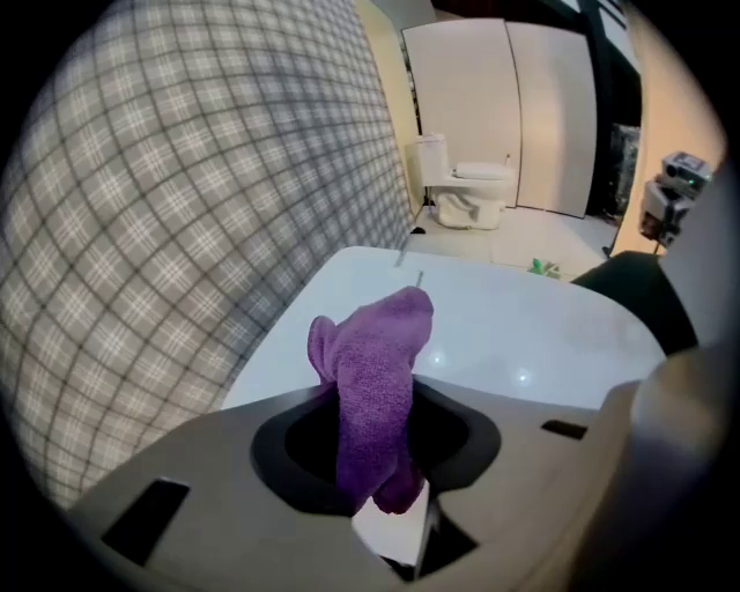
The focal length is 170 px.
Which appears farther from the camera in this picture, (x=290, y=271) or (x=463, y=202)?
(x=463, y=202)

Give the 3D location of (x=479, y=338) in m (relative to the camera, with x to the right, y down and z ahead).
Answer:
(0.136, 0.055, 0.199)

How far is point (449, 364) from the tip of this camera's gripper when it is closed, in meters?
0.110

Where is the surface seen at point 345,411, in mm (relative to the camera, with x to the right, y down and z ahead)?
(-14, 57, 77)

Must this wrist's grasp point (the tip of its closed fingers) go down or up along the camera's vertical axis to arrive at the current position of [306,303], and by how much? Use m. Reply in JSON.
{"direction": "up", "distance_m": 0.039}

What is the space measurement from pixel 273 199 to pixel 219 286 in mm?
203

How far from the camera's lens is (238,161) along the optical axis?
218 millimetres

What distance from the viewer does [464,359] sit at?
0.184 m

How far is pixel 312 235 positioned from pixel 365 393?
436 millimetres

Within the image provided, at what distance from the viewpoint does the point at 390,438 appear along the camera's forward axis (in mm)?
70

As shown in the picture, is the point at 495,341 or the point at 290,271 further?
the point at 290,271

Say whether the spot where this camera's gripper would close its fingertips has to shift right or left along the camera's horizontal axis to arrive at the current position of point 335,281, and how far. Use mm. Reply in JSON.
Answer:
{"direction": "left", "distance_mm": 76}

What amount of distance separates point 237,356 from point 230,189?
1.007ft

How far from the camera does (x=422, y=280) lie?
0.289 metres

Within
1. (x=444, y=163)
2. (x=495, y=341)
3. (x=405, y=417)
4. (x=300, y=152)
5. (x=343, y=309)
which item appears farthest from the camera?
(x=444, y=163)

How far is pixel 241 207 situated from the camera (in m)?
0.249

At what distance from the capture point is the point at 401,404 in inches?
2.94

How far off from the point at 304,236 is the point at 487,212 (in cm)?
123.3

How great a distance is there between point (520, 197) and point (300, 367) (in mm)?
1987

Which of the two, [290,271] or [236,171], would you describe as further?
[290,271]

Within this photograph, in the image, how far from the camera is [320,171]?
40.9 centimetres

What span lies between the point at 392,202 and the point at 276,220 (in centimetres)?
74.2

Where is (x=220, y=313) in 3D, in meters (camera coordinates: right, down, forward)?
(-0.264, 0.032, 0.244)

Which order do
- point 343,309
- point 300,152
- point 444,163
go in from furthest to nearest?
1. point 444,163
2. point 300,152
3. point 343,309

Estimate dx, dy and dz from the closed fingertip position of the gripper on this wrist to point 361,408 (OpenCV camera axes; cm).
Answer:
(-1.3, 0.0, -3.6)

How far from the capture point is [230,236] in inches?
9.59

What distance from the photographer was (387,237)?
35.32 inches
